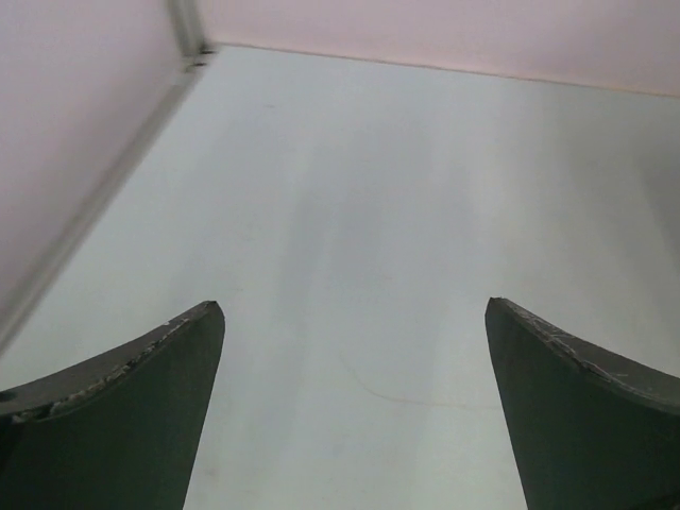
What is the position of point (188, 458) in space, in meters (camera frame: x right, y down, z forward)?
(-0.039, 0.053, 0.119)

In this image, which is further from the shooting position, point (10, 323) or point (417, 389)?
point (10, 323)

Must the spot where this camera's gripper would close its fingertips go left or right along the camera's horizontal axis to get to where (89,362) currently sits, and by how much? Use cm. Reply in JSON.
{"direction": "left", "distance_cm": 5.6}

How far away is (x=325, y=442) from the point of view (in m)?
0.282

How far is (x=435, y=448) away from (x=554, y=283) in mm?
164

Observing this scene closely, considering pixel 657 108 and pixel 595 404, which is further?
pixel 657 108

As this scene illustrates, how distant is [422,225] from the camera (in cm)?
39.0

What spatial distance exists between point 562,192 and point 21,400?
432 mm

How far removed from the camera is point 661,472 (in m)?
0.061

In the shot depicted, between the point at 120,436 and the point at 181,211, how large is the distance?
1.116 feet

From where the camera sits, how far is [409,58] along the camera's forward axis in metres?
0.536

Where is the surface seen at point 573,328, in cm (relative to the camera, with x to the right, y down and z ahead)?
(17.1, 5.4, 32.6)

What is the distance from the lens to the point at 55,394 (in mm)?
75

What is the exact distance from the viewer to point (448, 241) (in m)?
0.379

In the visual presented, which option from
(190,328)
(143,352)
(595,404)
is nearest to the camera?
(595,404)

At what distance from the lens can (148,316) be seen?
34.0cm

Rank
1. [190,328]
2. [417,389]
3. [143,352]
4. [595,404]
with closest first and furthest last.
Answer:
1. [595,404]
2. [143,352]
3. [190,328]
4. [417,389]

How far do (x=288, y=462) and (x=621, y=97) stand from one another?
0.516m

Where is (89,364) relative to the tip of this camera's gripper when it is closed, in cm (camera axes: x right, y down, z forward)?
(-5.6, 0.3, -5.5)

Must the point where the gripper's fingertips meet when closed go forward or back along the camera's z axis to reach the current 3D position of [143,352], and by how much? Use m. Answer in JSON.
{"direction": "back", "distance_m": 0.049}

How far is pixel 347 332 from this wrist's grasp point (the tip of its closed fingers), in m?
0.184

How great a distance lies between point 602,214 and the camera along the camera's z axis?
395mm

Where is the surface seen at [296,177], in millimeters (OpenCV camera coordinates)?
(-40, -72, 428)

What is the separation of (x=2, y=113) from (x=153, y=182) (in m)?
0.120

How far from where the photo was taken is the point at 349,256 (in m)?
0.372

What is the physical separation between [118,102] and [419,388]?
39.5cm
